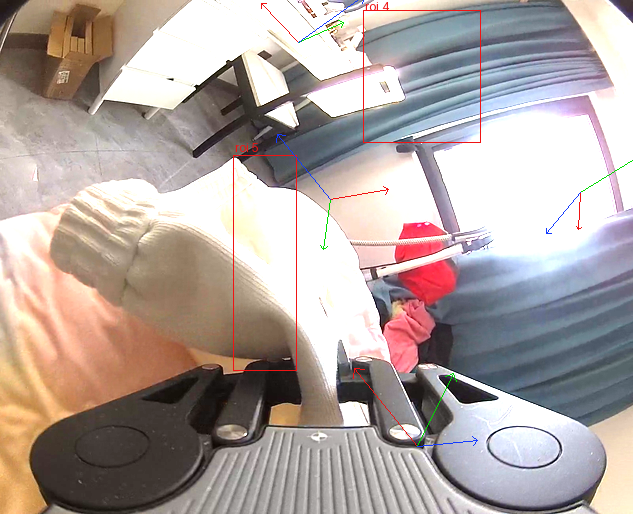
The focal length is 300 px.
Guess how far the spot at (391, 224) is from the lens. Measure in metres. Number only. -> 1.72
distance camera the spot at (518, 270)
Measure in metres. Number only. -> 1.41
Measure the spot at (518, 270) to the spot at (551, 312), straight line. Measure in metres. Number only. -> 0.38
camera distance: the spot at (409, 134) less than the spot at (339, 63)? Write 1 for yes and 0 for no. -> 0
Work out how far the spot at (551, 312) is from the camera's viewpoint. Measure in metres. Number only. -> 1.38
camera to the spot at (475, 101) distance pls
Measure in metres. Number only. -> 1.27
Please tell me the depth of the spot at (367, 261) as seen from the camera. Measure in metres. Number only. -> 1.50
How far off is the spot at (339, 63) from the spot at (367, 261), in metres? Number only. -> 0.99
